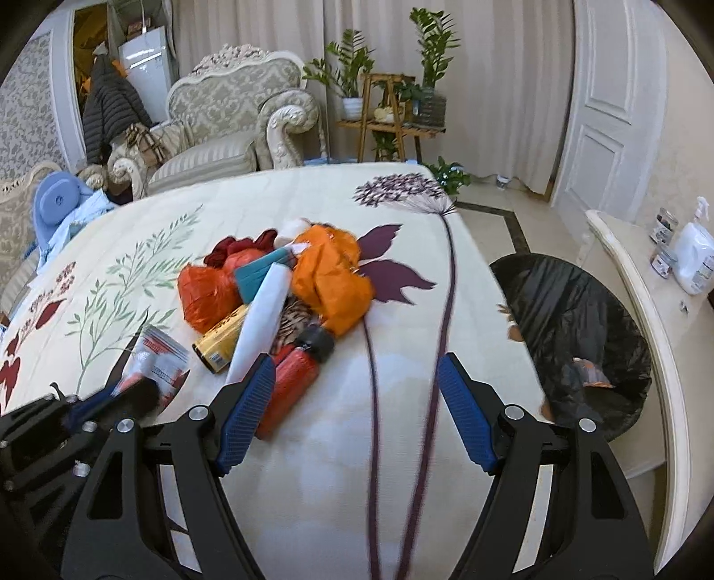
Query: What depth does the camera see the spot at pixel (381, 221) at in m?
Result: Roughly 0.254 m
Query: Please report the distance between the lens and the spot at pixel (192, 160). (Unit: m)
Result: Roughly 1.082 m
Query: What's the z-distance of the spot at pixel (401, 442) from the camera in m?
Result: Roughly 0.114 m
Query: At what distance from the camera does the spot at pixel (222, 431) appear in m?
Result: Roughly 0.065 m
Query: What's the depth of the spot at pixel (251, 171) in this frame in m?
Result: Roughly 1.159 m
Query: Distance of the spot at pixel (493, 345) from the lens in m?
Result: Roughly 0.149 m
Query: What depth would a depth sensor at the camera report for the spot at pixel (178, 174) in m?
Result: Roughly 1.050 m
